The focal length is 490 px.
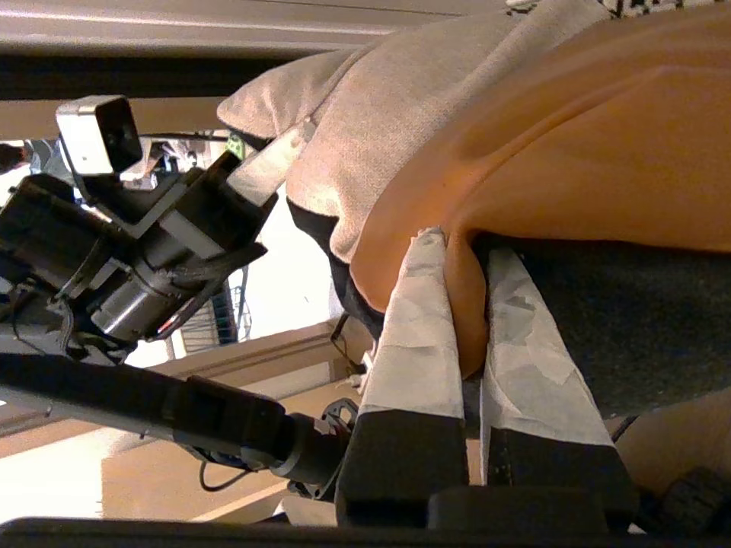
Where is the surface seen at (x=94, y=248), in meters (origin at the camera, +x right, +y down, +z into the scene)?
(-0.190, -0.018, 0.365)

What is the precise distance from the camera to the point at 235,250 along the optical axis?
342 millimetres

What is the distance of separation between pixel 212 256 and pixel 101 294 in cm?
10.3

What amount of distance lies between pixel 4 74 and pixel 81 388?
0.358 meters

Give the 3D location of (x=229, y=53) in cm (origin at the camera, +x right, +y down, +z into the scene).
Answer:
(-18.4, -30.3, 69.5)

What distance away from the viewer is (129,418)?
561mm

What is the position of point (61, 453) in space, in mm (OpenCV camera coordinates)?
(-839, 498, 1442)

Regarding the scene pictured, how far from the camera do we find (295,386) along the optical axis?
1694 millimetres

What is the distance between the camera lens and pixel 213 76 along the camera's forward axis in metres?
0.711

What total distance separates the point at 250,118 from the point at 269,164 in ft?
0.103

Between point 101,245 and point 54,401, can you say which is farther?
point 54,401

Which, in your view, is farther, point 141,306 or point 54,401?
point 54,401

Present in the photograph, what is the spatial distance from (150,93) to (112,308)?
1.308ft

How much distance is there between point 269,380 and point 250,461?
107.0 centimetres

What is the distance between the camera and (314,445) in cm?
62.4

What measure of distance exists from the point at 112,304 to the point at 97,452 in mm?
1343

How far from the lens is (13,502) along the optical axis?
1.406 meters

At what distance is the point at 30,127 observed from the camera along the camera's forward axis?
590 mm

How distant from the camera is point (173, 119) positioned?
2.249 ft

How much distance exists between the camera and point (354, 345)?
1704 mm
